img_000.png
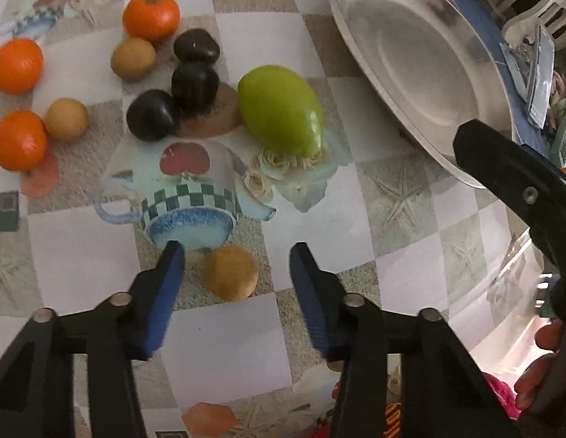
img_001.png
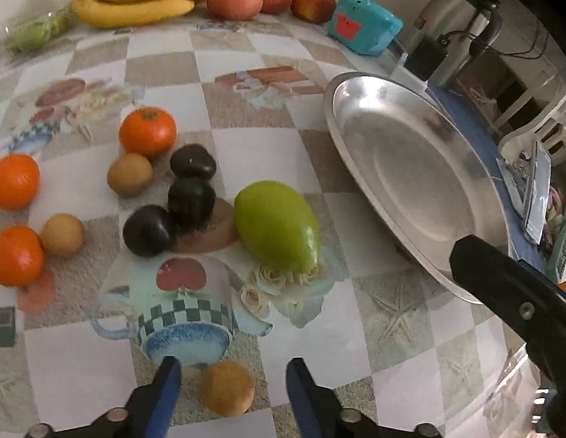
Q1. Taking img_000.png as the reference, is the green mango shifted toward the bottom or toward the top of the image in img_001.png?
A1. Toward the bottom.

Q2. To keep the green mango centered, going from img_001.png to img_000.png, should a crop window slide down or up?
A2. Up.

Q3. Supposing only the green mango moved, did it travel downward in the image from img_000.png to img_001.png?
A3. Yes.

